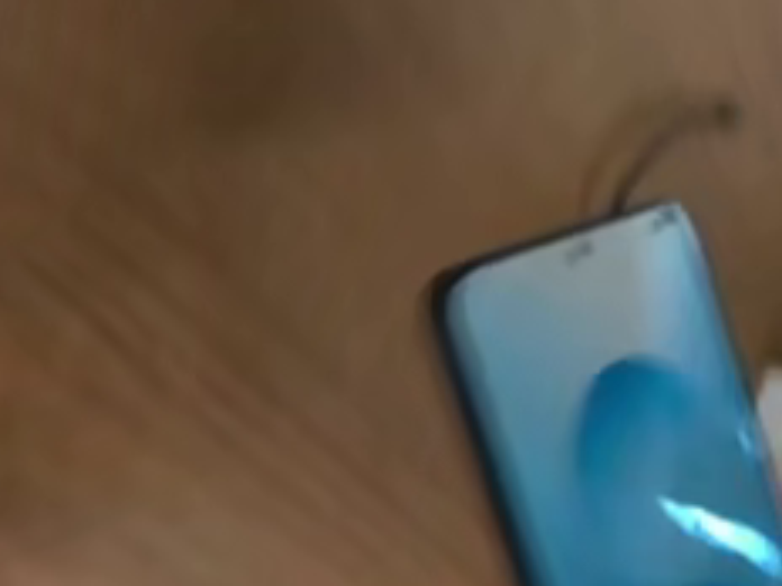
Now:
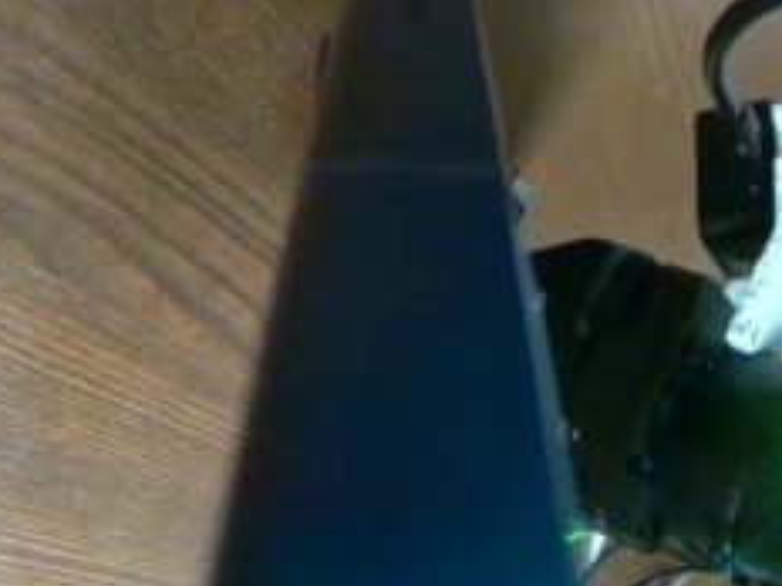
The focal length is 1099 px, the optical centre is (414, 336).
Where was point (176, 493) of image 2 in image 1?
[143, 550]
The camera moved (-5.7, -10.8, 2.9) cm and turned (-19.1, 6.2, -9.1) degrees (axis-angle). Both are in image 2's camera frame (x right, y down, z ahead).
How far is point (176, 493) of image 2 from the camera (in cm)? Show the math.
In image 1: (143, 550)
Lens distortion: small
With the camera's turn undone = (143, 550) rotated by (19.1, -6.2, 9.1) degrees = (11, 125)
Parallax in y = 125 - 493 = -368 px
Pixels from centre = 125 - 336 = -211 px
Depth = (focal length * move down - pixels from centre * move ahead) / parallax = (1099 * (-10.8) - (-211) * 2.9) / (-368) = (-11869.2 - (-611.9)) / (-368) = -11257.3 / (-368) = 30.6 cm
